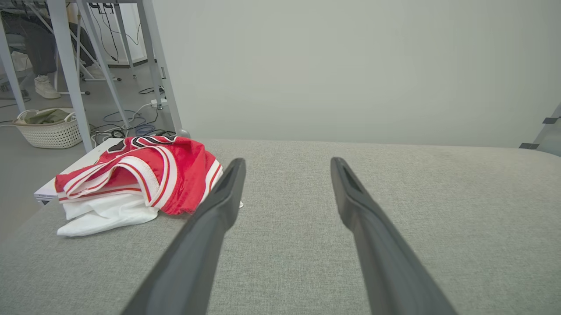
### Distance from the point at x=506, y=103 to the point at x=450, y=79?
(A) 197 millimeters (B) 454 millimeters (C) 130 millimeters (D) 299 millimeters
(A)

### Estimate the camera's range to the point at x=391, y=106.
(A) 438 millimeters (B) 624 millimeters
(B)

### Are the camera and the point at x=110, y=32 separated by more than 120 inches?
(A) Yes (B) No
(B)

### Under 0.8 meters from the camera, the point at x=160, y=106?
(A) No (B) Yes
(A)

